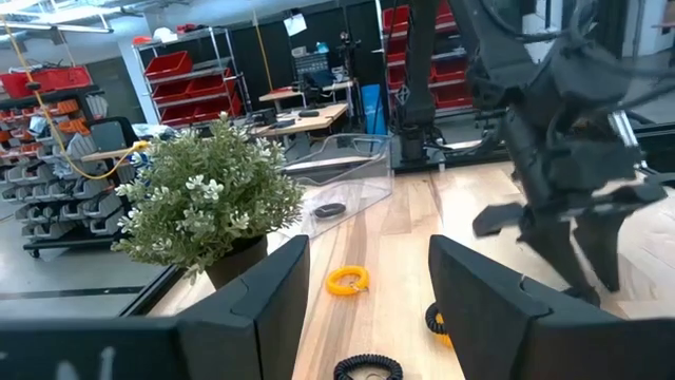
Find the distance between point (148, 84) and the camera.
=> Approximately 477.3 cm.
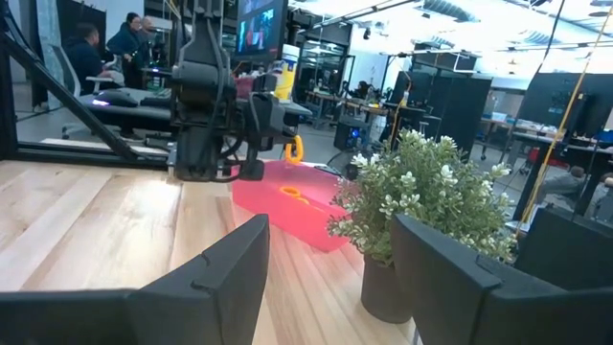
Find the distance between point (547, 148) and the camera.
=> Approximately 257.4 cm.
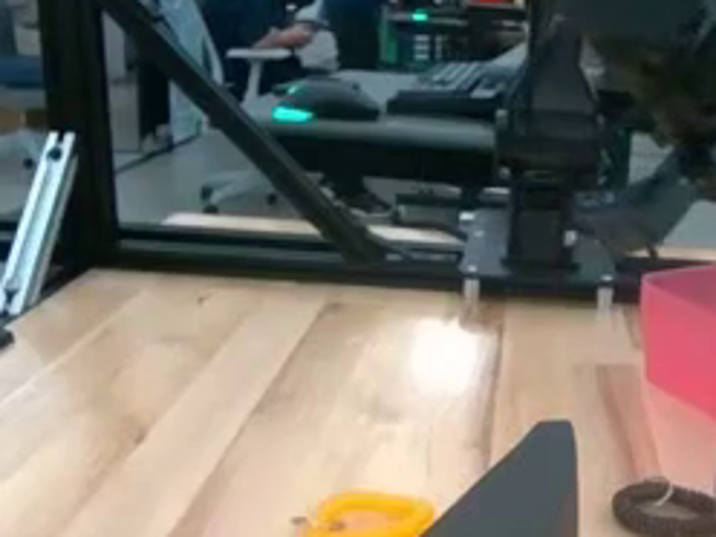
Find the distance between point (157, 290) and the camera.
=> Approximately 76.6 cm.
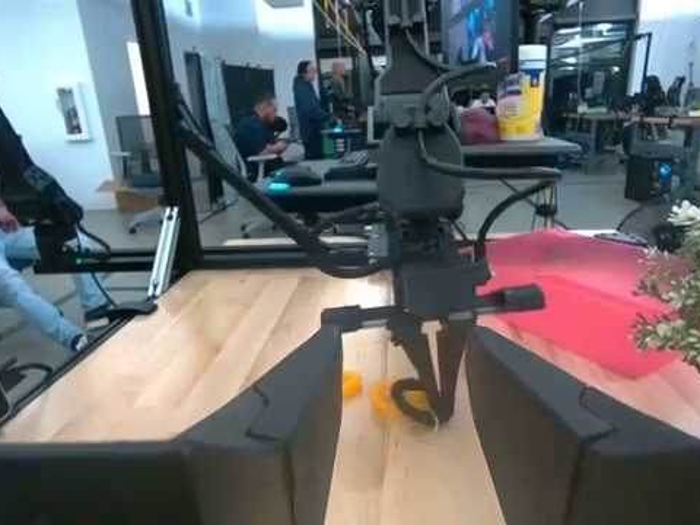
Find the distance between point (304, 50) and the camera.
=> Approximately 453.7 cm.
